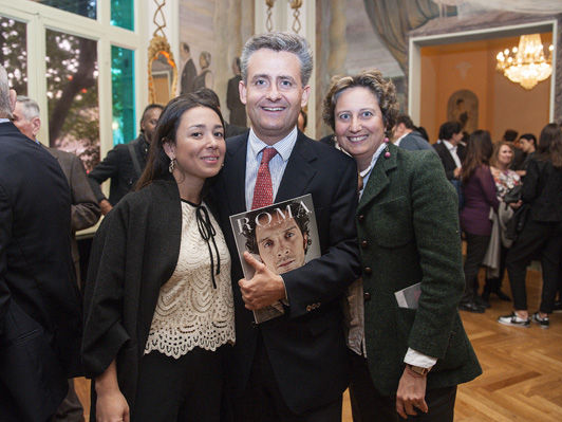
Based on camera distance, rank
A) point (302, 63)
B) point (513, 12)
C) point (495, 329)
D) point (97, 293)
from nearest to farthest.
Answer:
point (97, 293), point (302, 63), point (495, 329), point (513, 12)

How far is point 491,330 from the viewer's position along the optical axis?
5.11 m

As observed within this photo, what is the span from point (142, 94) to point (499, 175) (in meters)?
4.60

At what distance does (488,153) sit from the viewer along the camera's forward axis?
5454 millimetres

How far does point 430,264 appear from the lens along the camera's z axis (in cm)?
165

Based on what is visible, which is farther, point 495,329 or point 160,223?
point 495,329

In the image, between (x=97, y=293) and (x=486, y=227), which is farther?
(x=486, y=227)

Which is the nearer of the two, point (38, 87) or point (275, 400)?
point (275, 400)

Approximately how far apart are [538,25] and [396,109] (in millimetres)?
7056

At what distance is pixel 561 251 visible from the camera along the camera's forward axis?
5.19 metres

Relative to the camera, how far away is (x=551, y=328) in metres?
5.22

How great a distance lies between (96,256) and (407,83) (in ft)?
25.9

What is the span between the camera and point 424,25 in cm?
838

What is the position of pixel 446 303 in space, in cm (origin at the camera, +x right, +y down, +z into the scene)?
(53, 30, 164)

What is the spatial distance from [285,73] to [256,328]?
0.89m

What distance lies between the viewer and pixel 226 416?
186cm

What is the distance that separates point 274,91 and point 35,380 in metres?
1.26

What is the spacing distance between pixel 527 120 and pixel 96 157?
1155 cm

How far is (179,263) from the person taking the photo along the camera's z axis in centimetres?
164

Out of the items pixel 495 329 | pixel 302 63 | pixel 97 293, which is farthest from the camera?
pixel 495 329

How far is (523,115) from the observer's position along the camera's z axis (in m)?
13.6

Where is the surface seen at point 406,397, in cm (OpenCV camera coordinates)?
(42, 62, 169)

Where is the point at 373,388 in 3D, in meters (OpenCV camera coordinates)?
(0.35, 0.67, 1.91)
